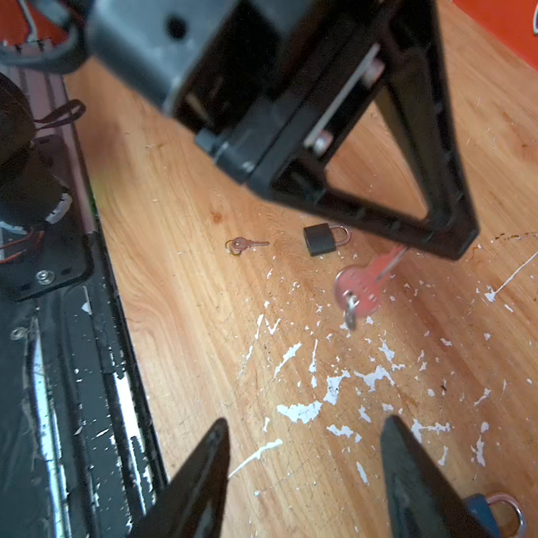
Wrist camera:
Picture this frame reflected across its horizontal center line. On which side of the small key at <235, 245>, left or right, does the small dark padlock at <322, 243> land?
Answer: right
For an observer opposite the camera and looking at it, does the small key at <235, 245> appear to the right of the small dark padlock at <322, 243>?
Answer: yes
